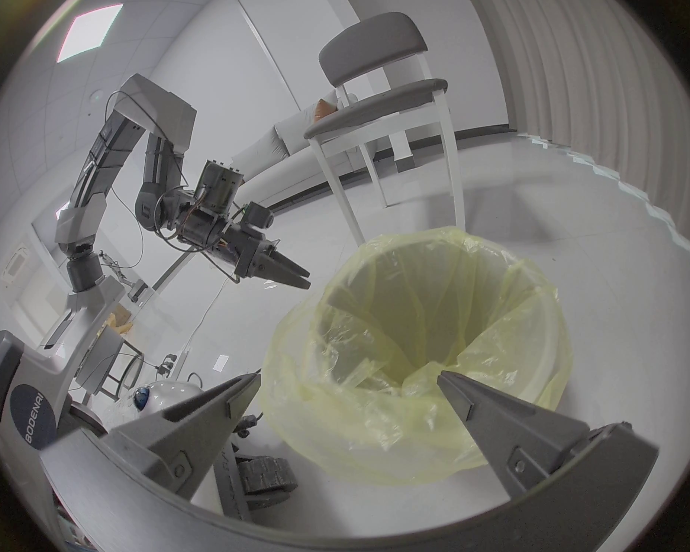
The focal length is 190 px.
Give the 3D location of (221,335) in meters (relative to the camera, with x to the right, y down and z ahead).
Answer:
(-0.522, 0.249, 0.703)

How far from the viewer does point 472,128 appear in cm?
139.2

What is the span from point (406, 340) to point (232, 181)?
0.328 metres

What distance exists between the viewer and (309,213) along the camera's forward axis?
1.357m

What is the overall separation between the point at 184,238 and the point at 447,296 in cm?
37.1

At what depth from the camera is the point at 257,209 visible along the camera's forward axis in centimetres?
24.2

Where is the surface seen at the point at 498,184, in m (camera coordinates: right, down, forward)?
(0.700, -0.423, 0.679)

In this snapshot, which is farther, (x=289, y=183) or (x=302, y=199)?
(x=302, y=199)

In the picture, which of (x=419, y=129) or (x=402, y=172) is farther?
(x=419, y=129)

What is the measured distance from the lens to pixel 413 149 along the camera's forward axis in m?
1.711

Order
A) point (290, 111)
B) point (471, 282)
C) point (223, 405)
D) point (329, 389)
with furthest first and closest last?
point (290, 111)
point (471, 282)
point (329, 389)
point (223, 405)

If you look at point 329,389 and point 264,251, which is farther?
point 264,251

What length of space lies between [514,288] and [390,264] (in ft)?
0.468

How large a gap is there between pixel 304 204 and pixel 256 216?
1.513 m

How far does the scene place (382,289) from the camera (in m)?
0.240

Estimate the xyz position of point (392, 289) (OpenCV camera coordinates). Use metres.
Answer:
(0.061, 0.017, 0.241)

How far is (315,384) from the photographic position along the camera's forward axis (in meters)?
0.144

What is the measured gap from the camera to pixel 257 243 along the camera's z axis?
219mm

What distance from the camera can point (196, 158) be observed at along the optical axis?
212.3cm

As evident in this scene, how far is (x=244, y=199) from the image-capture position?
165.5 cm

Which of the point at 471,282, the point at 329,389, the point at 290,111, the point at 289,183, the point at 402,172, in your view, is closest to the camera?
the point at 329,389

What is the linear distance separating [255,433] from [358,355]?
0.403m

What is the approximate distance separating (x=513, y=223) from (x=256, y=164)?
7.452 ft
